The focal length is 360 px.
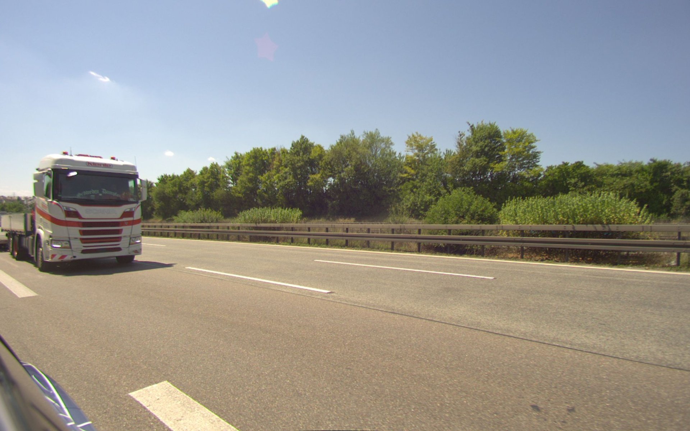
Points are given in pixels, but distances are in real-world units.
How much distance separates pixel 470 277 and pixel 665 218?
7069 mm

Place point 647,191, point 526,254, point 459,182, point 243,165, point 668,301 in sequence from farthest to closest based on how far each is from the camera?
point 243,165 → point 459,182 → point 647,191 → point 526,254 → point 668,301

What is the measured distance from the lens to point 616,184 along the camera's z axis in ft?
94.8

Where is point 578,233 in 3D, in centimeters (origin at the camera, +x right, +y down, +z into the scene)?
(780, 61, 1171)

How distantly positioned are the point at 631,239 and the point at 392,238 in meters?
7.94

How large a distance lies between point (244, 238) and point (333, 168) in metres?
26.1

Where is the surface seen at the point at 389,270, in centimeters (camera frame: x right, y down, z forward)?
(136, 150, 985)

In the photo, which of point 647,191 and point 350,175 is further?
point 350,175

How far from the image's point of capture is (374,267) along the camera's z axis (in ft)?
34.8

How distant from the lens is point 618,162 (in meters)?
30.2

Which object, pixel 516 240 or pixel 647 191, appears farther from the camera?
pixel 647 191

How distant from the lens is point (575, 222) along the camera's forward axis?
37.5 feet

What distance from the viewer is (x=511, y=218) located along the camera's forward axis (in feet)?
45.1

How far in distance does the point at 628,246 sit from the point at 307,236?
1315 cm

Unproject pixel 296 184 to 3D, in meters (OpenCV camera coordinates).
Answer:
(-6.65, -4.50, 54.99)

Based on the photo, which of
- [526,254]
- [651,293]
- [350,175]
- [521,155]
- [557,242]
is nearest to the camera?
[651,293]

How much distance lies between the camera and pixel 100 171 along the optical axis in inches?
512

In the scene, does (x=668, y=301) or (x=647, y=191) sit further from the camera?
(x=647, y=191)

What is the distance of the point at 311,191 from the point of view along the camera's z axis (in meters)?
60.2

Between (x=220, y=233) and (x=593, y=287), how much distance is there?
70.5ft

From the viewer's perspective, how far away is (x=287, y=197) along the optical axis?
63.0 metres

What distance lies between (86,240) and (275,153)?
163 feet

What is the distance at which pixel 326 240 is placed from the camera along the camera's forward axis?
19.0 meters
